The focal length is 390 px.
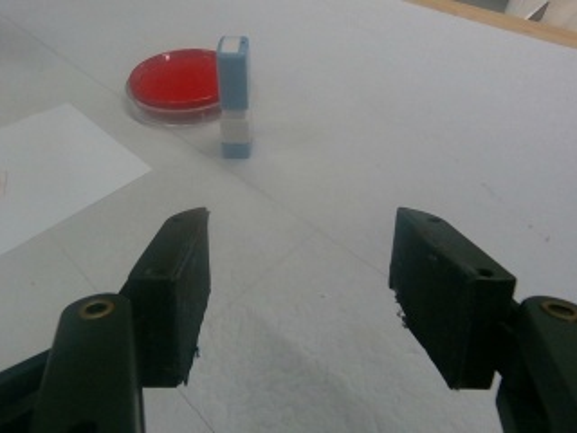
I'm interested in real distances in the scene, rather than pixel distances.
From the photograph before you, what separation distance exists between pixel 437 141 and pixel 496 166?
0.117 feet

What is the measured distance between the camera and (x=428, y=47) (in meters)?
0.331

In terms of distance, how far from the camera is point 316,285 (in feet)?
0.556

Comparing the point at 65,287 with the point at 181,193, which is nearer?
the point at 65,287

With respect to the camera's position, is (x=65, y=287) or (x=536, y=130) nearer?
(x=65, y=287)

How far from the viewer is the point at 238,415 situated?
0.133 m

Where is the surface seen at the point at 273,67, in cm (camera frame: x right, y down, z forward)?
(-1.2, -11.5, 30.2)

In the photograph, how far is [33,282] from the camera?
16.5 cm

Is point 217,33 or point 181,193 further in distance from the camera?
point 217,33

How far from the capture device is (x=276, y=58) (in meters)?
0.312

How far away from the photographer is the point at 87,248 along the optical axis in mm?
179

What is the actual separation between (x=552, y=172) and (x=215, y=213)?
0.616 feet

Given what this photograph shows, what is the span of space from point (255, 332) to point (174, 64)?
0.682 feet

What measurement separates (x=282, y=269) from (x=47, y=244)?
4.42 inches

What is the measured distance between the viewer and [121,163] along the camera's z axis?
22.1 cm

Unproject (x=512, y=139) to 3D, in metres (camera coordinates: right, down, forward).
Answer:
(0.136, -0.047, 0.246)

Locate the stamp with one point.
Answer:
(233, 96)

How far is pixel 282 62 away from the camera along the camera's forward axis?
309 mm
